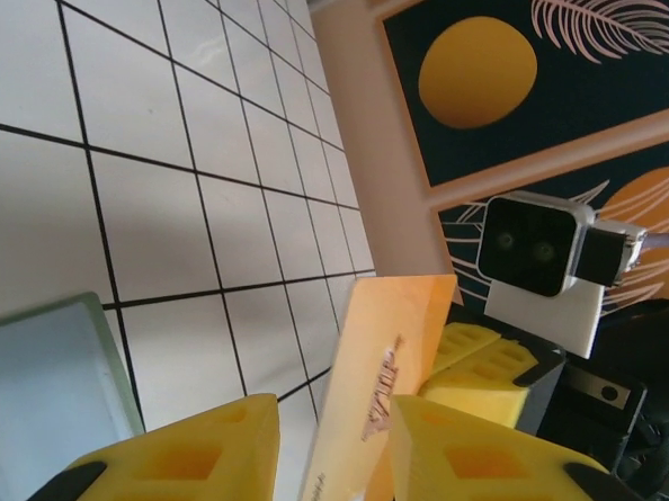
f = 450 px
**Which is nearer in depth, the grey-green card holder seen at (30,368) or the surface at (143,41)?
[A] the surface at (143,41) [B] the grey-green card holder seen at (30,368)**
B

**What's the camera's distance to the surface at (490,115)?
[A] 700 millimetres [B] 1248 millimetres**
A

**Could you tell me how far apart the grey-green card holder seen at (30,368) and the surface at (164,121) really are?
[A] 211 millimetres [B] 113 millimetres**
A

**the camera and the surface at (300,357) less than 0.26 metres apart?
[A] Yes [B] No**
B

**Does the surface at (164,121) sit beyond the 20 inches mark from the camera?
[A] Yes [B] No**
B

